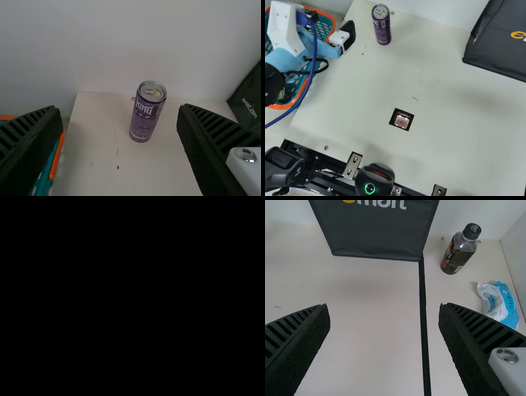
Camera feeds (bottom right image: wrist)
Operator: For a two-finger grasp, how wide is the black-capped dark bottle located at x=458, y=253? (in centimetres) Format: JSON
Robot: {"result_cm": 6.9}
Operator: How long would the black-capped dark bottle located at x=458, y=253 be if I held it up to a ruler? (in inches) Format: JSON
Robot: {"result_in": 6.5}
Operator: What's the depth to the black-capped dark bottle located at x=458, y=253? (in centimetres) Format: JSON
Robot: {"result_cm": 43.1}
